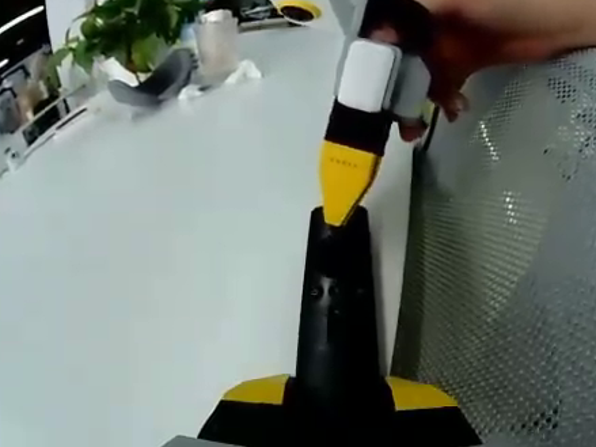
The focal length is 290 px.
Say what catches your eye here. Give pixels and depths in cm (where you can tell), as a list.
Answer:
- white table [124,279]: 17.9 cm
- black remote control [336,306]: 12.8 cm
- pale cup [216,41]: 43.0 cm
- potted green plant [137,14]

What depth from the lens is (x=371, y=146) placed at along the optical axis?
0.119m

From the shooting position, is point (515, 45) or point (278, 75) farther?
point (278, 75)

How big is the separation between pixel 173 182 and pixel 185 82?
0.334 m

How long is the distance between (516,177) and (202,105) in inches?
16.55

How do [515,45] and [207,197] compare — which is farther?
[207,197]

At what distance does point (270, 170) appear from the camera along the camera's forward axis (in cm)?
24.6

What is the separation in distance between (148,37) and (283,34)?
2.324ft

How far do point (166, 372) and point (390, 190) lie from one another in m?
0.195

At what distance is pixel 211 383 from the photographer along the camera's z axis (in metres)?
0.124

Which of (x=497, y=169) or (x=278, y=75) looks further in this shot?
(x=278, y=75)

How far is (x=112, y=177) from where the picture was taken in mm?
292

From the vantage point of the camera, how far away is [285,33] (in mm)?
989

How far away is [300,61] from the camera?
1.788 ft

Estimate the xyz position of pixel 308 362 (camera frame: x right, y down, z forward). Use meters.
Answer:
(0.003, 0.056, 0.107)

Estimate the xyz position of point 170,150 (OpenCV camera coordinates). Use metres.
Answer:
(-0.153, -0.086, 0.308)

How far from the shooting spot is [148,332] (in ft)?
0.485

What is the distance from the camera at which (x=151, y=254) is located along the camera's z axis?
0.193 m
